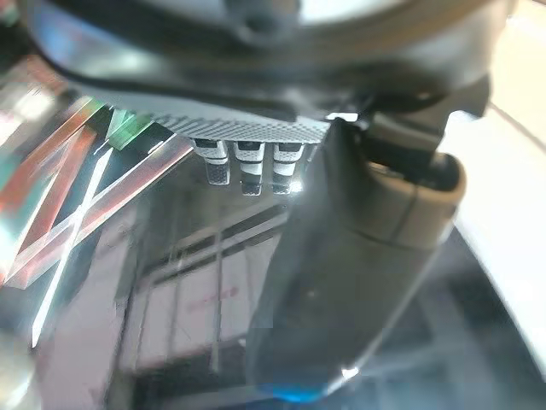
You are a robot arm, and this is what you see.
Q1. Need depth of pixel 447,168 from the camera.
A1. about 2.2 inches

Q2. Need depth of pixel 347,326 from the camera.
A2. about 2.7 inches

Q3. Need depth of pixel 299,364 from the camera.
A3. about 3.2 inches

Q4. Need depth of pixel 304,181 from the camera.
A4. about 2.7 inches

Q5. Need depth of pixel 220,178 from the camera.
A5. about 5.2 inches

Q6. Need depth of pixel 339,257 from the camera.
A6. about 2.3 inches

